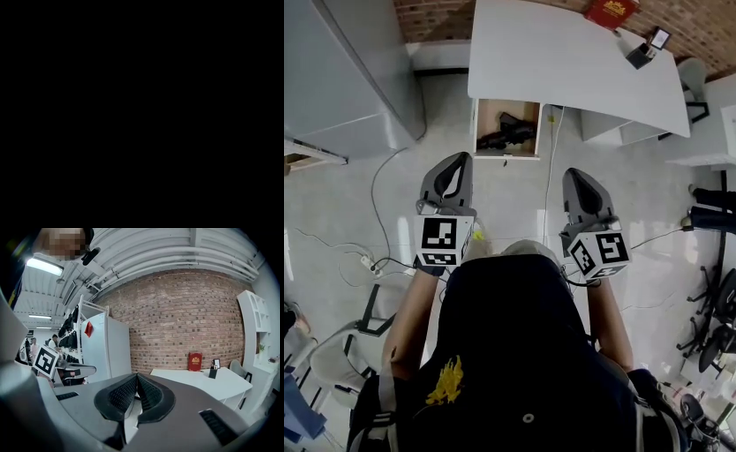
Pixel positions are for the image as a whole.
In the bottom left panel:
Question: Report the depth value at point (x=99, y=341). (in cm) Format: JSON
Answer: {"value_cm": 60.4}

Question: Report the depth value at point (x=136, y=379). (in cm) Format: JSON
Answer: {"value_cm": 9.9}

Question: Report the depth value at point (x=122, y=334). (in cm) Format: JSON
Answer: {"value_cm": 89.4}

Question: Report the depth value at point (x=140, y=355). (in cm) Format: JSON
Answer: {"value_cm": 110.3}

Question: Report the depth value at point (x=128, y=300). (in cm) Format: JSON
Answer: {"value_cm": 112.0}

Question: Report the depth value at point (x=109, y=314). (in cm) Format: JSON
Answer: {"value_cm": 132.3}

